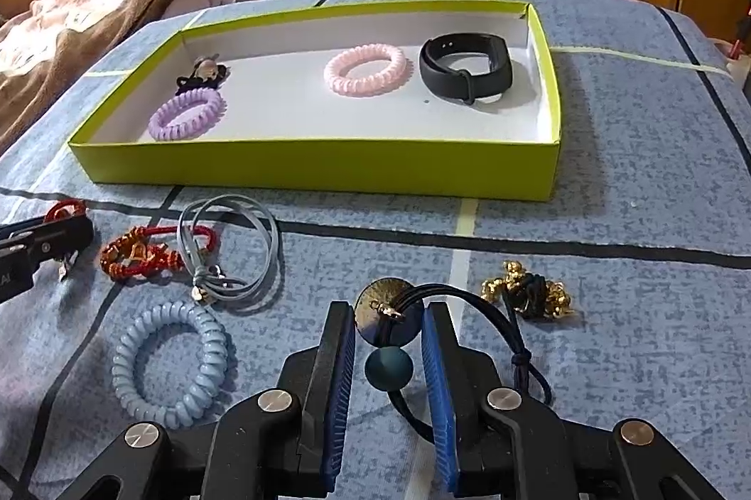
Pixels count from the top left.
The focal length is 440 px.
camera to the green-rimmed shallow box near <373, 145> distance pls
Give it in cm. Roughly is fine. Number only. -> 17
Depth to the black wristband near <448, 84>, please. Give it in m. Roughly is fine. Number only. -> 0.23
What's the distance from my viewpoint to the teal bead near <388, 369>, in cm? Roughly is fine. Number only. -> 12
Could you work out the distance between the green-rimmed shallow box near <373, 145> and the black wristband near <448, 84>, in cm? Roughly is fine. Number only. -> 8
